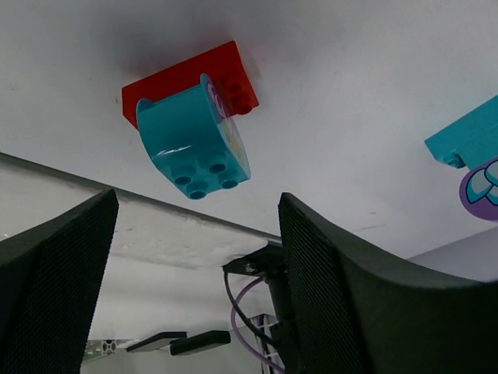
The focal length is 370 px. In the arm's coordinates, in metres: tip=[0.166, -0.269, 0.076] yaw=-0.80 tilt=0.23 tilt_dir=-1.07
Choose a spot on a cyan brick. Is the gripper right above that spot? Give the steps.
Cyan brick: at (193, 144)
Going straight down, the gripper lands at: (191, 172)
Gap right in the image ≈ 0.002 m
Gap up in the image ≈ 0.013 m
Image right, in the arm's axes = (cos(yaw), sin(yaw)) = (cos(-0.80), sin(-0.80)) = (0.697, -0.717)
Image up, in the arm's axes = (-sin(yaw), cos(yaw)) = (0.717, 0.697)
Move = gap right * image right + gap up * image up = 0.002 * (0.697, -0.717) + 0.013 * (0.717, 0.697) = (0.011, 0.008) m
Target = tip + move = (0.166, -0.269) + (0.011, 0.008) = (0.177, -0.261) m
Length of the move = sqrt(0.011^2 + 0.008^2) = 0.014 m
Lined up (within 0.02 m)? 0.014 < 0.02, so yes
